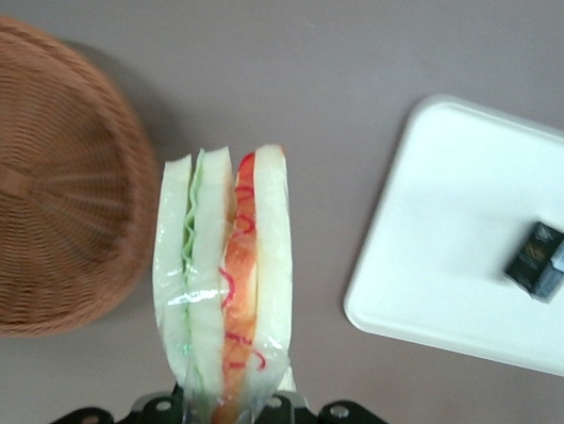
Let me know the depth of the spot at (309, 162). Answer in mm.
425 mm

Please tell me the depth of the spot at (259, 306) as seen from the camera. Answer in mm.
118 mm

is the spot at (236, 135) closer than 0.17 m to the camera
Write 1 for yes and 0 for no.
0

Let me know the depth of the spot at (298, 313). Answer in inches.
18.7 in

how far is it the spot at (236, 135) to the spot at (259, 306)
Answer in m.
0.315 m

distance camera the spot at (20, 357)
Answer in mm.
471 mm

